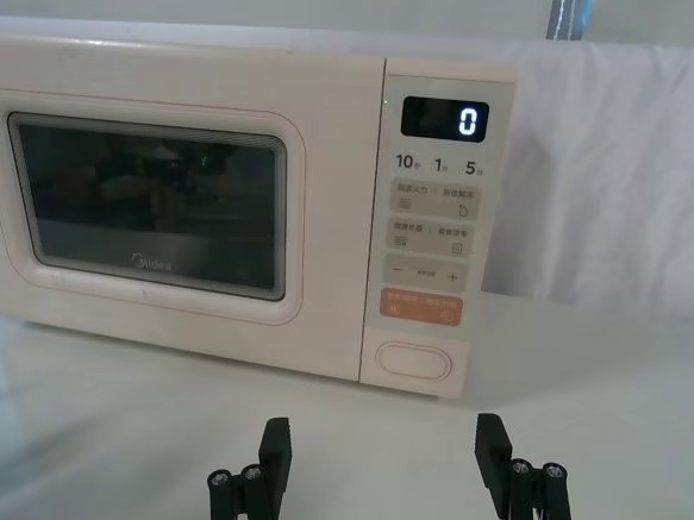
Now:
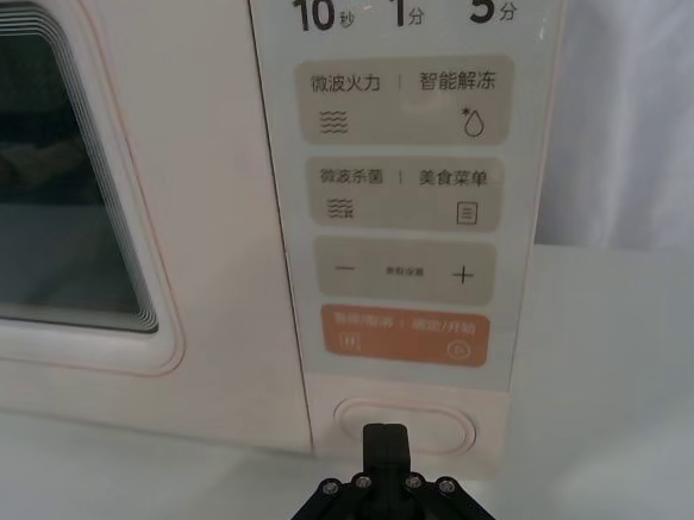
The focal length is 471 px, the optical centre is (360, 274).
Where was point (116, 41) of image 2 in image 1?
[313, 157]
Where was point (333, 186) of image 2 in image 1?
[399, 230]
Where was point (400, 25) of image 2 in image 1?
[438, 170]
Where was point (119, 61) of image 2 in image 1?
[312, 165]
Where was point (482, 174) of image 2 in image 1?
[465, 232]
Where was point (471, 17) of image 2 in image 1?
[466, 172]
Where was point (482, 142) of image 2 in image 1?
[466, 218]
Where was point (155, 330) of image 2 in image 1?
[281, 299]
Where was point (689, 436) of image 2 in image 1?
[569, 396]
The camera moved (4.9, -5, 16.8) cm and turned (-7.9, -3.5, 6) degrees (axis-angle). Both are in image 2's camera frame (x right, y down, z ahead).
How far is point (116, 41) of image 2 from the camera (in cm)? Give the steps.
Same point in image 1: (313, 157)
Lens distortion: small
Without the rotation = (313, 157) rotated by (7.9, 3.5, -6) degrees = (325, 90)
Parallax in x = 325 - 116 = 209 px
Pixels from centre = 325 - 360 = -35 px
Depth = (focal length × move right - pixels from centre × move ahead) / parallax = (471 × 4.9 - (-35) × 16.8) / 209 = (2307.9 - (-588)) / 209 = 2895.9 / 209 = 13.9 cm
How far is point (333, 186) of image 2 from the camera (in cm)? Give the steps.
Same point in image 1: (399, 230)
Lens distortion: small
Without the rotation = (399, 230) rotated by (7.9, 3.5, -6) degrees = (421, 157)
Parallax in x = 421 - 333 = 88 px
Pixels from centre = 421 - 360 = 61 px
Depth = (focal length × move right - pixels from centre × move ahead) / parallax = (471 × 4.9 - 61 × 16.8) / 88 = (2307.9 - 1024.8) / 88 = 1283.1 / 88 = 14.6 cm
